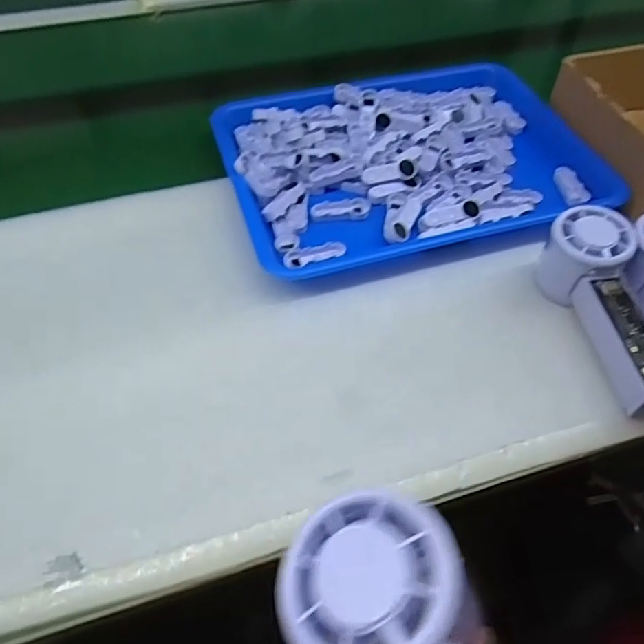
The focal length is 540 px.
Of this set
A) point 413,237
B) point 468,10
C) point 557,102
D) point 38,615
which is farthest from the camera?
point 468,10

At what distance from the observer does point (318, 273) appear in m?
0.432

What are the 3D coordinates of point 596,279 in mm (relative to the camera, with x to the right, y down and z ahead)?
(200, -31, 390)

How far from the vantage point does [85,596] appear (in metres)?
0.295

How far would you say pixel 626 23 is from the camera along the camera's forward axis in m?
0.966

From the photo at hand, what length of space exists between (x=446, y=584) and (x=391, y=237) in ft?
1.087

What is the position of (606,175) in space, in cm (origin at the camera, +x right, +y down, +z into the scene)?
(25.9, -13.3, 48.7)

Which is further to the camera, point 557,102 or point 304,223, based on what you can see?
point 557,102

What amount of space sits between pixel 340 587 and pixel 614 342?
0.288m

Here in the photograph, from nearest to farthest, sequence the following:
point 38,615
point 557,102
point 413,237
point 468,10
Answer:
point 38,615 → point 413,237 → point 557,102 → point 468,10

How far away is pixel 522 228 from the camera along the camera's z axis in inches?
17.38

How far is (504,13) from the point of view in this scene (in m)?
1.003

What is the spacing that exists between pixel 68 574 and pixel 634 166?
0.521m

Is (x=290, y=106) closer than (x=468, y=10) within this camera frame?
Yes

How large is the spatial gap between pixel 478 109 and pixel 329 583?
20.90 inches

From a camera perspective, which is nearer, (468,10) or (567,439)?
(567,439)

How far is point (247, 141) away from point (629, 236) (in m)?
0.343

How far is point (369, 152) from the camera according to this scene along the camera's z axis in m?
0.501

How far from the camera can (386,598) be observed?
0.162 meters

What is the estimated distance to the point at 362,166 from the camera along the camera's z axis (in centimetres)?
49.7

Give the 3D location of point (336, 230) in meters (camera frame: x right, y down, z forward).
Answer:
(0.012, -0.080, 0.469)

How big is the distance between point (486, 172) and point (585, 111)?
0.104 metres

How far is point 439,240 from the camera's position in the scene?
0.451 metres
